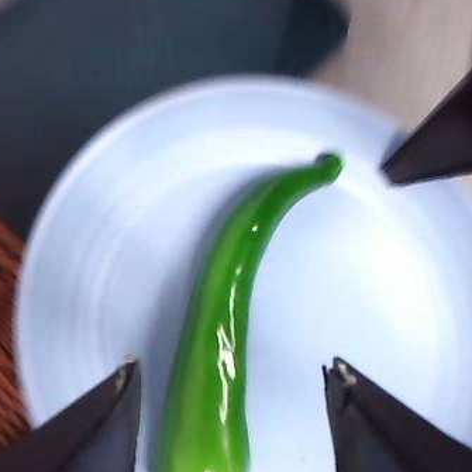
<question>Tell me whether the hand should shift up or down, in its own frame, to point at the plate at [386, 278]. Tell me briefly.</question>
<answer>Go down.</answer>
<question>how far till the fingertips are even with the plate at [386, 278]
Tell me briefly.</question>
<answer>Looks like 0.210 m.</answer>
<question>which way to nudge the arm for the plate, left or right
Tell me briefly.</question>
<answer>That's right.</answer>
